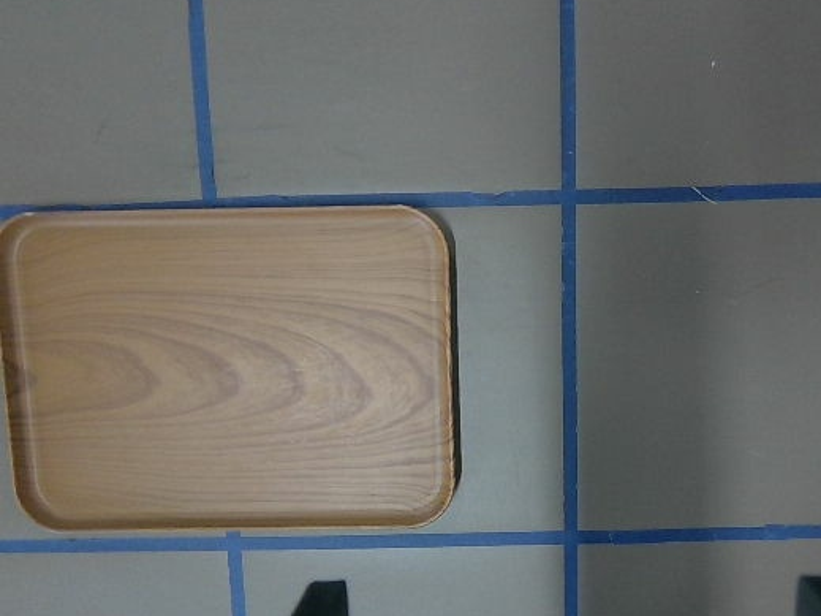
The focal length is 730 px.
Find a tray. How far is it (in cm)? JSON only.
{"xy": [219, 369], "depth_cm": 51.0}
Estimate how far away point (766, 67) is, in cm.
48.3
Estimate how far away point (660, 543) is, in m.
0.53
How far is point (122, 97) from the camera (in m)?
0.49
